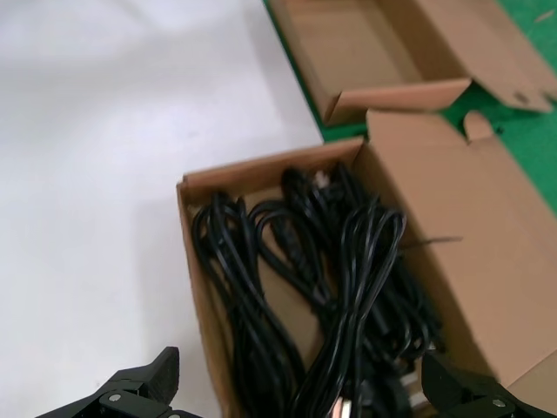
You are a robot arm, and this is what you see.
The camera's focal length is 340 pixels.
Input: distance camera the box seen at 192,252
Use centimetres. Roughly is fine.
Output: 27 cm, roughly.
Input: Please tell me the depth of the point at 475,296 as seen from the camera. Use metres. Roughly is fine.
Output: Around 0.30 m.
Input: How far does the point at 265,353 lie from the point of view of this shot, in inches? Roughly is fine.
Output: 10 in or so.
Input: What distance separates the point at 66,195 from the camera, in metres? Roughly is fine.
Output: Roughly 0.33 m.
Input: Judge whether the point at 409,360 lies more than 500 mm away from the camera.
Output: no
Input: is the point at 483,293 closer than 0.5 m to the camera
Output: yes
